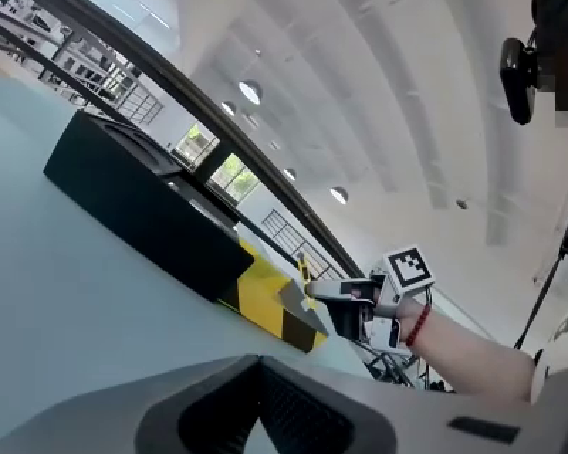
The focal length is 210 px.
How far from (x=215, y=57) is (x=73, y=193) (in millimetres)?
6495

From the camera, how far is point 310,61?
145.14 inches

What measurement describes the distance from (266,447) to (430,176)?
16.590 feet

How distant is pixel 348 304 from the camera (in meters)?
0.311

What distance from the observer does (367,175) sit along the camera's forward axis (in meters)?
5.555

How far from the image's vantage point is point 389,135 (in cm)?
401.3

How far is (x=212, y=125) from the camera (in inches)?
26.25

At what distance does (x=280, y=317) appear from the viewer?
0.984ft

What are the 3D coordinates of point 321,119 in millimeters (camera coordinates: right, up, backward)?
(920, 2552, -4932)

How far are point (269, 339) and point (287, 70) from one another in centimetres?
528.0

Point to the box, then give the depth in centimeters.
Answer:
[145,216], 19.9 centimeters

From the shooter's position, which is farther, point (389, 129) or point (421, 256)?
point (389, 129)

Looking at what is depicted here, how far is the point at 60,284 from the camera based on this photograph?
0.102m

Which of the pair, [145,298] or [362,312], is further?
[362,312]

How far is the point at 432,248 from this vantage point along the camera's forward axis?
445.1 cm

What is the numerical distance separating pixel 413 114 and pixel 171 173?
13.807 ft

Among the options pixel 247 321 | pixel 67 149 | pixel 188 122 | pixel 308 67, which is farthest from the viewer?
pixel 188 122

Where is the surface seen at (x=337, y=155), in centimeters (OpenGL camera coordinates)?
(143.6, 193.1, -569.3)
